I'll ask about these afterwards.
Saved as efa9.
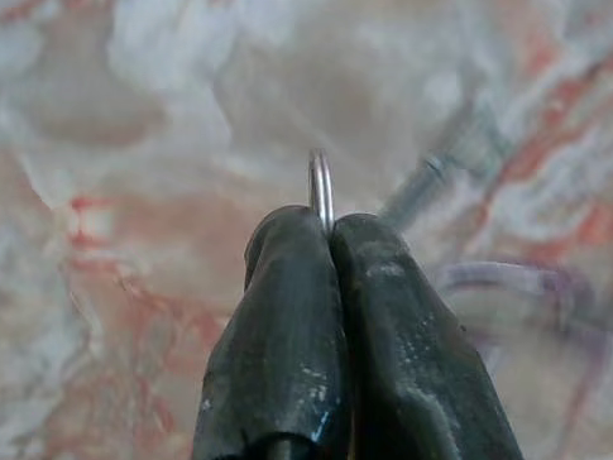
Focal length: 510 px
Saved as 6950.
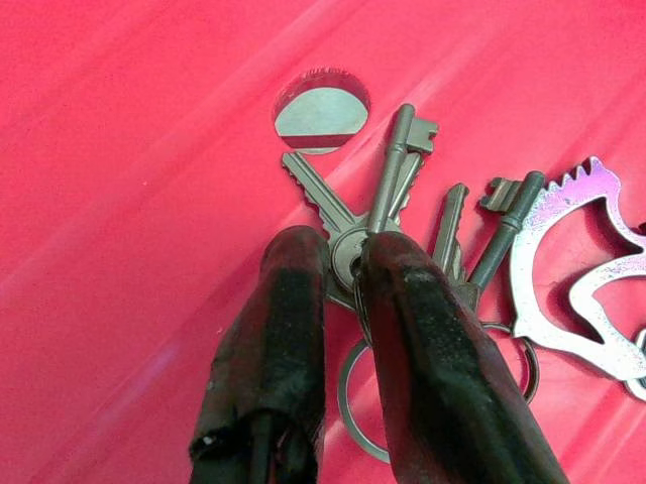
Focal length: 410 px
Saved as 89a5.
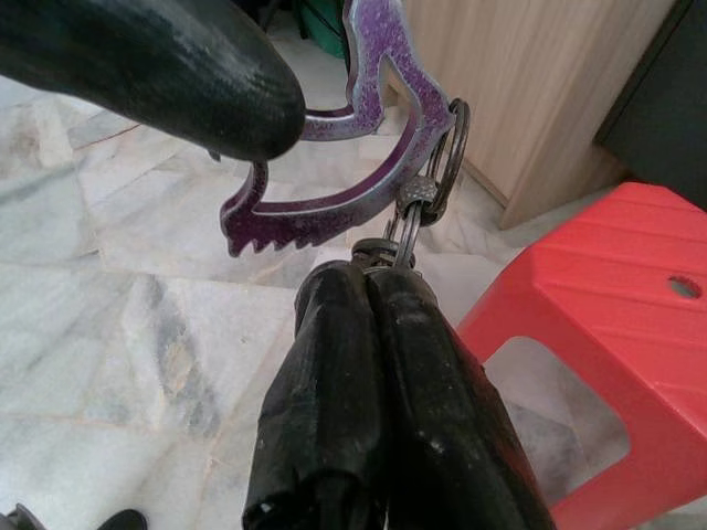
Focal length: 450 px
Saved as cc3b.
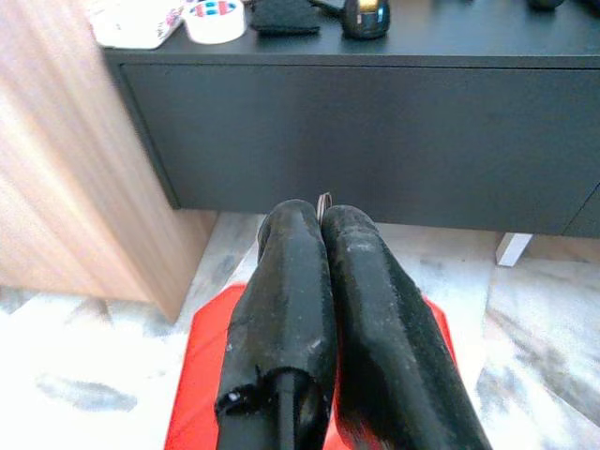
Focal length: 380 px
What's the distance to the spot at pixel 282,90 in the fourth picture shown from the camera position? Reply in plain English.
Around 577 millimeters.
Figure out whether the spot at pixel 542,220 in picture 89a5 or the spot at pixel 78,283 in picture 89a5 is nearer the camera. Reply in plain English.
The nearer one is the spot at pixel 78,283 in picture 89a5.
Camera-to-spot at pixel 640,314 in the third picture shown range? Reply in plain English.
It's roughly 442 millimeters from the lens.
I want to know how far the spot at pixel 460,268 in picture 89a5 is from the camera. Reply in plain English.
It's about 1006 millimeters away.
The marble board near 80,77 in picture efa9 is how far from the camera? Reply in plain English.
Roughly 246 millimeters.
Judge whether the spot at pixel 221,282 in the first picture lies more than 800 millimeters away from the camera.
No
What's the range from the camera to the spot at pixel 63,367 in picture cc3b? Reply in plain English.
828 millimeters or so.
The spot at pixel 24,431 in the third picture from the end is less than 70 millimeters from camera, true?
No
